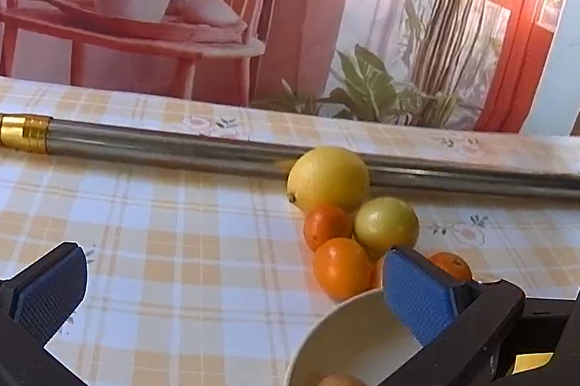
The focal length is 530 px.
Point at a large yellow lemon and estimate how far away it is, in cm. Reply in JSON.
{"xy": [331, 175], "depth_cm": 37.5}
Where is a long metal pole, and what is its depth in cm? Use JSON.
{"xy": [7, 130], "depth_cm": 40.6}
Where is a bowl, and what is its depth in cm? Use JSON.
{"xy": [362, 341], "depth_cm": 28.1}
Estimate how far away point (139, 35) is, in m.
0.824
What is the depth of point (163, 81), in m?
0.860
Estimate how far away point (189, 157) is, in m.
0.423
